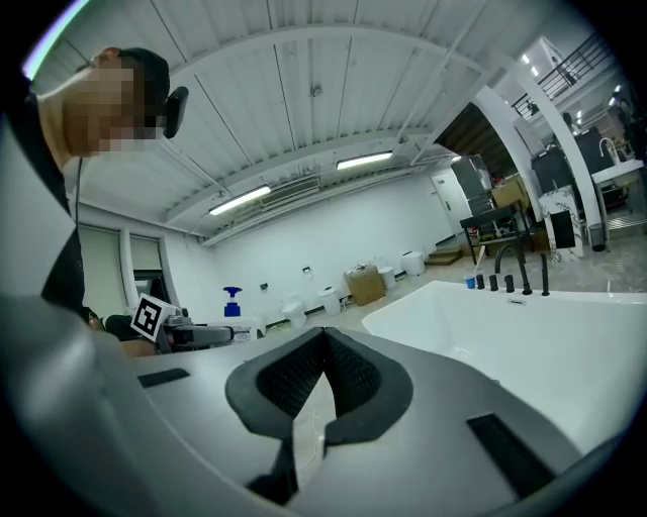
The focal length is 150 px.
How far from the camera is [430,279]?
8.576ft

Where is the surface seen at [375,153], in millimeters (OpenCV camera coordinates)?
(972, -1845, 2466)

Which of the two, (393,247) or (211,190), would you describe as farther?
(393,247)

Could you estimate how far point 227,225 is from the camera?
376.2 centimetres

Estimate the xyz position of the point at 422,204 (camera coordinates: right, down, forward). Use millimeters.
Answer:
(2843, -1393, 3834)

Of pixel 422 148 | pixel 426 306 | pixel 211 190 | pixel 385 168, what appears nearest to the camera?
pixel 426 306

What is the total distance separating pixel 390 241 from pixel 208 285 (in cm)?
462.9

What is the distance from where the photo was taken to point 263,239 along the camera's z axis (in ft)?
12.319

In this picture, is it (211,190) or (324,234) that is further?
(324,234)

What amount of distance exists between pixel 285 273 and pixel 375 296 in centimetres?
217.2

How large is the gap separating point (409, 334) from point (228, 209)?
12.627 ft

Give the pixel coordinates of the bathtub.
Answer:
[504, 333]

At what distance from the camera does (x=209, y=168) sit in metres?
1.786

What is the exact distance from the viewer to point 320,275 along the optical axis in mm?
3690

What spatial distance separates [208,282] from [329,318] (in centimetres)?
293.3

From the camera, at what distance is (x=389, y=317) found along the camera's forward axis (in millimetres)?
1051

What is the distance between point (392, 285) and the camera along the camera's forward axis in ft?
10.171

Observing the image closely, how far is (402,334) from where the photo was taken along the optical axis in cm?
102.2
